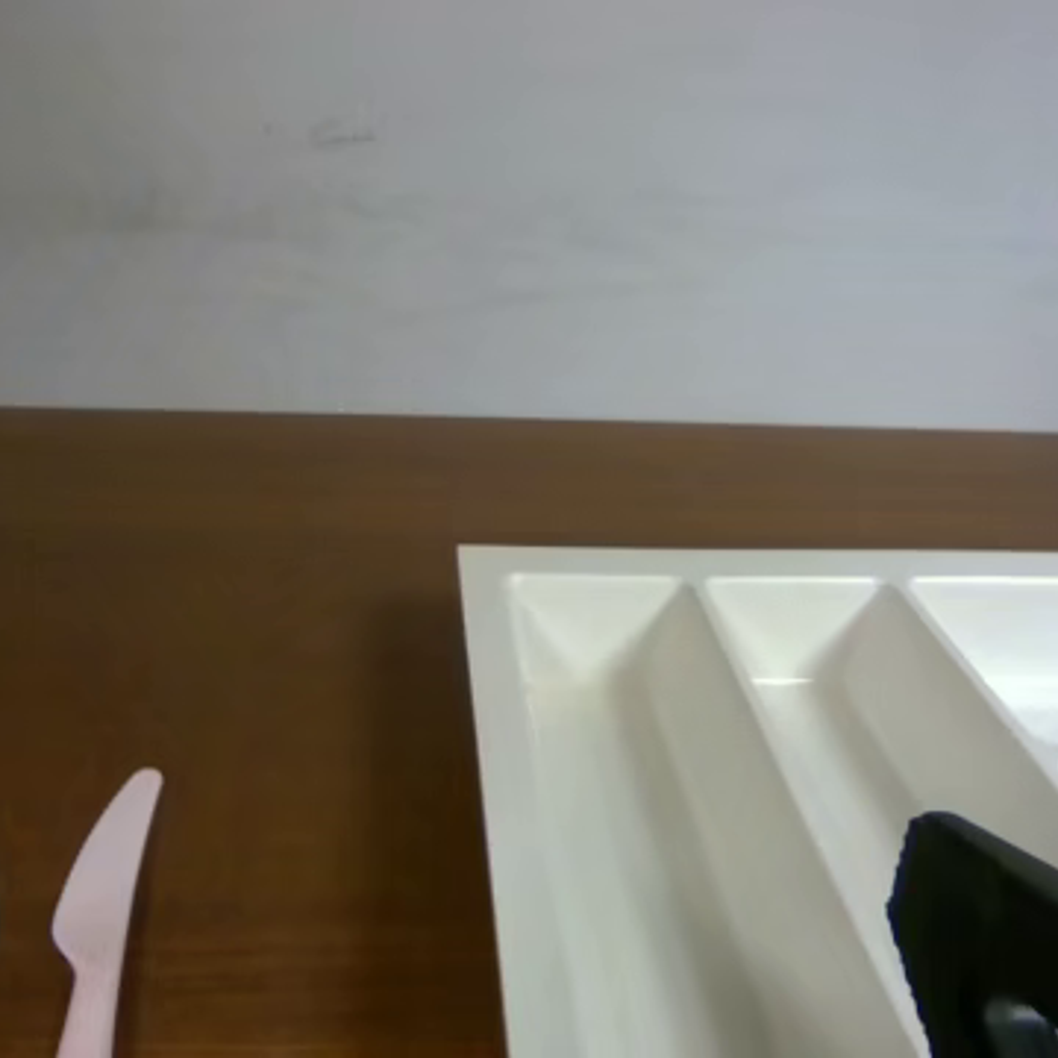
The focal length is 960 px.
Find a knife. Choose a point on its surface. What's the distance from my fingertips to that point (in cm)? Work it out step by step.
Where the fingertips would meet: at (441, 868), depth ≈ 9.5 cm
Knife: at (98, 897), depth ≈ 28.3 cm
Ahead = object depth − fingertip depth = 28.3 − 9.5 = 18.8 cm
Right of the fingertips ≈ -10.4 cm
Down from the fingertips ≈ 7.6 cm
Straight-line distance = √(ahead² + right² + down²) = √(18.8² + (-10.4)² + 7.6²) = 22.8 cm
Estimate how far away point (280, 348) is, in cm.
59.3
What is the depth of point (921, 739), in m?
0.344
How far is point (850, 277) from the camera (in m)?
0.589
